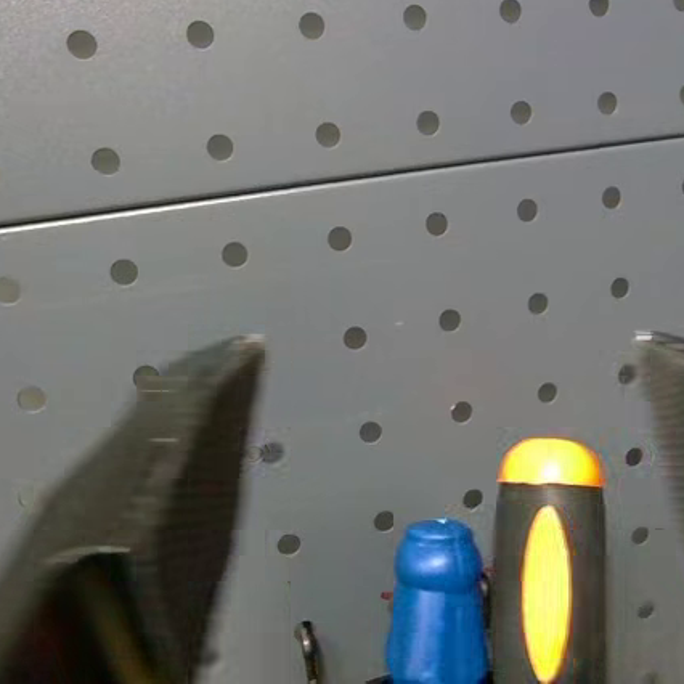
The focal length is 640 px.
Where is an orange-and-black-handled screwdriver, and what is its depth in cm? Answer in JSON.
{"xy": [549, 557], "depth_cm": 13.4}
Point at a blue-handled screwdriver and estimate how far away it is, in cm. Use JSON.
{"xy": [437, 596], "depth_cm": 15.0}
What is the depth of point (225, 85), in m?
0.171
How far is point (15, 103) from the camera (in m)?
0.158
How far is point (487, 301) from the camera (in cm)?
19.6
